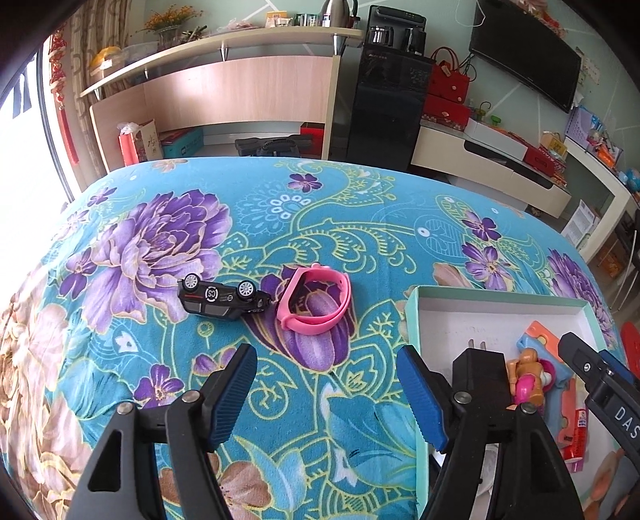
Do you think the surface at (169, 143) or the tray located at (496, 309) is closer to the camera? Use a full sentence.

Of the two, the surface at (169, 143) and the tray located at (496, 309), the one nearest the camera is the tray located at (496, 309).

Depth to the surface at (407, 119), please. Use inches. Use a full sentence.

From where the picture was taken, the surface at (407, 119) is about 36.2 inches away.

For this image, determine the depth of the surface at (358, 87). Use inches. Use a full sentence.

The surface at (358, 87) is at a depth of 32.6 inches.

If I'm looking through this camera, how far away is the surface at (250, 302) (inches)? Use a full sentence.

From the viewpoint of this photo, the surface at (250, 302) is 6.4 inches away.

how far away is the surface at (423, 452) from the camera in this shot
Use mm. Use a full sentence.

The distance between the lens and the surface at (423, 452) is 110 millimetres.

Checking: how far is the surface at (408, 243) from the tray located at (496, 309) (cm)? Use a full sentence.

The surface at (408, 243) and the tray located at (496, 309) are 11.5 centimetres apart.

